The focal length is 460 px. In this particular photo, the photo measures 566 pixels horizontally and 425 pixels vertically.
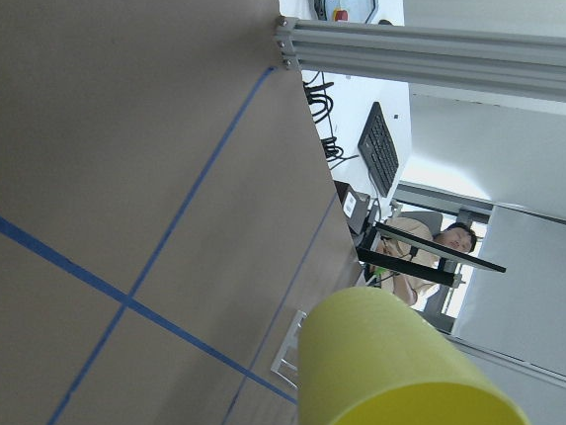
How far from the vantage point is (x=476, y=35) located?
49.0 cm

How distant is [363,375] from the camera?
161 mm

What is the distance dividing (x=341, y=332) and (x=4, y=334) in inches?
12.06

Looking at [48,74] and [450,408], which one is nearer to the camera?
[450,408]

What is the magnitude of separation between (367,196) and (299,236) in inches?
22.32

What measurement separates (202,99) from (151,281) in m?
0.208

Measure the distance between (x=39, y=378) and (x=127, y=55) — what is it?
0.974ft

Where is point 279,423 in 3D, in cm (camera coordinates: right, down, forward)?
(-0.9, 47.0, 101.8)

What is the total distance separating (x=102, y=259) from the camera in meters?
0.433

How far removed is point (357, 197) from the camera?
1.208 meters

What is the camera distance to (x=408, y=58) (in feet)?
1.722

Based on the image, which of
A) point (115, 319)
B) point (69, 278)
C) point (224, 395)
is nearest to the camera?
point (69, 278)

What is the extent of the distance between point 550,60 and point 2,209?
509 mm

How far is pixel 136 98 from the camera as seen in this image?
0.421 m

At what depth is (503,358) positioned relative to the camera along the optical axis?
56.76 inches

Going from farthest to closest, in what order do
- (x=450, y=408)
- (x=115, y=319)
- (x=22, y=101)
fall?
(x=115, y=319) → (x=22, y=101) → (x=450, y=408)

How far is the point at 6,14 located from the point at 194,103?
0.209 m

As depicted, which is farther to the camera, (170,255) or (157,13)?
(170,255)

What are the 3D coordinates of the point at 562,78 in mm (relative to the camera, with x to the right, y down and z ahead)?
(275, -132, 460)

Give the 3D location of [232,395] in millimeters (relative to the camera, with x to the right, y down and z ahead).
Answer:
(-85, 310, 770)

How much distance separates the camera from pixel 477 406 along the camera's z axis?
163 mm

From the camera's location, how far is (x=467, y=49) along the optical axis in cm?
48.7

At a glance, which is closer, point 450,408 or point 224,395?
point 450,408
